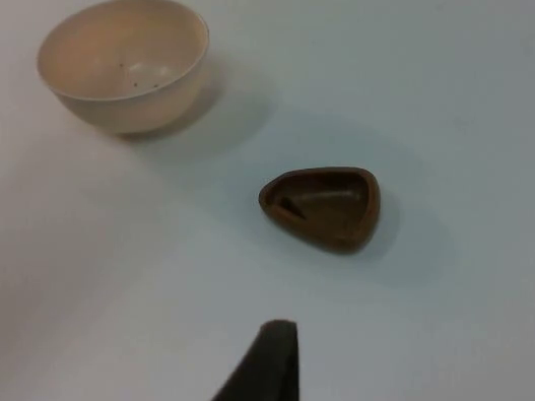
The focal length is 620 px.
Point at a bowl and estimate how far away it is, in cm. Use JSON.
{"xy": [123, 62], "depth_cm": 60.3}
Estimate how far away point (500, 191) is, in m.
0.504
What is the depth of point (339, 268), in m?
0.460
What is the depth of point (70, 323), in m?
0.439
